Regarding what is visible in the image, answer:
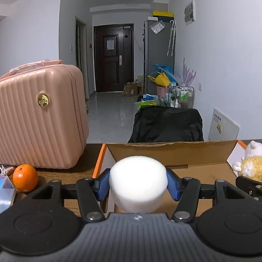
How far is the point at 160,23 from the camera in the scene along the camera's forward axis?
219.3 centimetres

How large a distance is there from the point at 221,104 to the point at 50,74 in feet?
4.330

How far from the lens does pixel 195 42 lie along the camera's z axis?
1.521 m

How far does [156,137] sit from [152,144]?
0.799 m

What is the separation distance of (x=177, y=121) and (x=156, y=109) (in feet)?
0.573

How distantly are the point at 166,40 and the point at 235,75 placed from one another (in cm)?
191.0

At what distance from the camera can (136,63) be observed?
417.5 centimetres

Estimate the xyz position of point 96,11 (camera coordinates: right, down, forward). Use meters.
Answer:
(-1.030, -3.411, 3.245)

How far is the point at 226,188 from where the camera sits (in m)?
0.081

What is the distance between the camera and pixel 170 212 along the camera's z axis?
8.99 inches

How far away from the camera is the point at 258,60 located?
1.983ft

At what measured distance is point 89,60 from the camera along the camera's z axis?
11.978ft

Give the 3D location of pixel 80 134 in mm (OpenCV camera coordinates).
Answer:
(-117, 8, 339)

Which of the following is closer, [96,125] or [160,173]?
[160,173]

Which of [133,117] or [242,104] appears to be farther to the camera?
[133,117]

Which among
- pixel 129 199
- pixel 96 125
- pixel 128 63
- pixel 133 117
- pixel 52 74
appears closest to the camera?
pixel 129 199

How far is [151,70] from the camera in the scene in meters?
2.593

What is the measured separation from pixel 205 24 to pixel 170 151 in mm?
1631

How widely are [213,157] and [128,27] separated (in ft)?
14.916

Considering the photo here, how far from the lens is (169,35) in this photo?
90.45 inches

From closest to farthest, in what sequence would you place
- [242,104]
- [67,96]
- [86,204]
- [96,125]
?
[86,204] → [67,96] → [242,104] → [96,125]

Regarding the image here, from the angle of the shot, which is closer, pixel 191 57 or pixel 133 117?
pixel 191 57

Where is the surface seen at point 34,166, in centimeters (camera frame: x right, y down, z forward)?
(-24.5, 8.7, 31.7)
